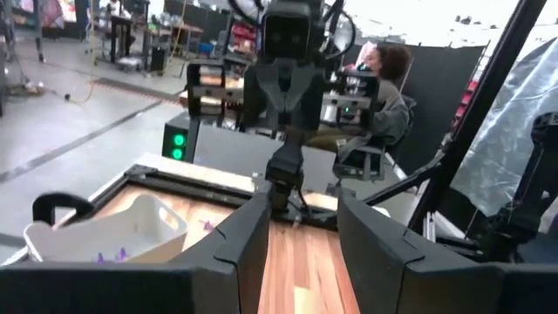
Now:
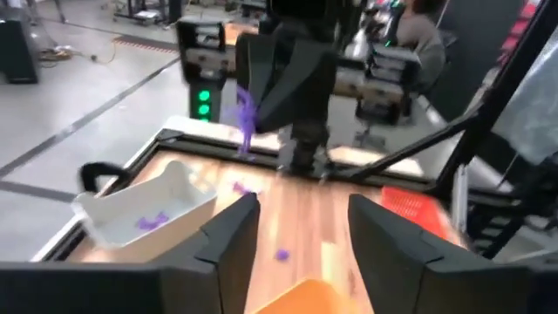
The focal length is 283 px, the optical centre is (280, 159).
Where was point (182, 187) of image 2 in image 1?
[149, 222]
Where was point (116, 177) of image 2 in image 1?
[75, 211]
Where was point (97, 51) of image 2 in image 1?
[71, 90]
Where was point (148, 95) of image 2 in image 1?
[120, 137]
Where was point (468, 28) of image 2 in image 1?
[426, 96]
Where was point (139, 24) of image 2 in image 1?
[120, 70]
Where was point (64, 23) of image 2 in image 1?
[42, 62]
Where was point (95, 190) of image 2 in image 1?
[50, 222]
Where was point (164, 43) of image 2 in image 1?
[143, 88]
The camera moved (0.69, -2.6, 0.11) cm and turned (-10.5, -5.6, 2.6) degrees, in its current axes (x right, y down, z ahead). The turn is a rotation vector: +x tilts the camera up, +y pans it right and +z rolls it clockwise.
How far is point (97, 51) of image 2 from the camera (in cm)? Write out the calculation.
In image 1: (71, 90)
Lens distortion: small
Without the rotation = (71, 90) rotated by (10.5, 5.6, -2.6) degrees = (96, 48)
Shift in y = 48 - 51 = -3 px, too small to triangulate
Estimated depth ≈ 381.6 cm
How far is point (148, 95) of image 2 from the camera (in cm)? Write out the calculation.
In image 1: (120, 137)
Lens distortion: small
Without the rotation = (120, 137) rotated by (10.5, 5.6, -2.6) degrees = (149, 93)
Shift in y = 93 - 95 = -2 px, too small to triangulate
Estimated depth ≈ 298.0 cm
